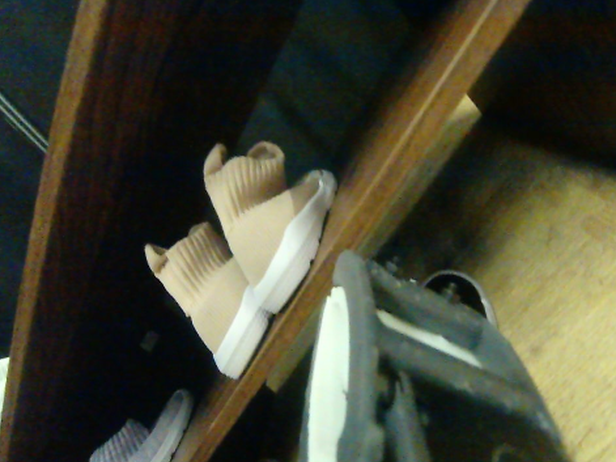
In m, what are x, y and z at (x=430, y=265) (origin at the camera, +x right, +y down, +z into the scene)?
(0.099, 0.029, 0.305)

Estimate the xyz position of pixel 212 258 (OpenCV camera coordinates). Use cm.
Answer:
(-5.5, 1.6, 21.6)

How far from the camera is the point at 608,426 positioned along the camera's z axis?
0.516 ft

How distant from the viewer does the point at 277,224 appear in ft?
0.583

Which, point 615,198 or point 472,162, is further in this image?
point 472,162

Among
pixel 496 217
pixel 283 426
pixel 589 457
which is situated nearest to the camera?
pixel 589 457

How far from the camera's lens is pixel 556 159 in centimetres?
24.1

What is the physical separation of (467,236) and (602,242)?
0.317 feet

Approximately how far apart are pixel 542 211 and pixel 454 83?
14.1cm

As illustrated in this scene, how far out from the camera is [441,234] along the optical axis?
31.0 cm

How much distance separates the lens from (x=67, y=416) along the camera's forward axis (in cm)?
35.0

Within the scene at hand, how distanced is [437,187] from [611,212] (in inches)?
6.39

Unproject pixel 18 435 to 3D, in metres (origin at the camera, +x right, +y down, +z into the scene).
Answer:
(-0.205, 0.144, 0.288)

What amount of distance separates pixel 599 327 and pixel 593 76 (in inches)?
4.55

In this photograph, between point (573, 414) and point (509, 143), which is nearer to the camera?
point (573, 414)

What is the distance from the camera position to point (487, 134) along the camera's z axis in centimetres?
31.8

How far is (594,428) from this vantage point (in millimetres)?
162

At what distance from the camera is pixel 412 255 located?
33.2 centimetres

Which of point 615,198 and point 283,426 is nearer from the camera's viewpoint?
point 615,198

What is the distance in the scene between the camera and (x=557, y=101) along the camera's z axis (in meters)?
0.202

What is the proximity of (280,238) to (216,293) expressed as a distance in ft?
0.165

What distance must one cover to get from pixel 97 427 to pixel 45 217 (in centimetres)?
25.5

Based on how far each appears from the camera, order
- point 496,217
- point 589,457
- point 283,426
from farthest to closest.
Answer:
point 283,426 > point 496,217 > point 589,457
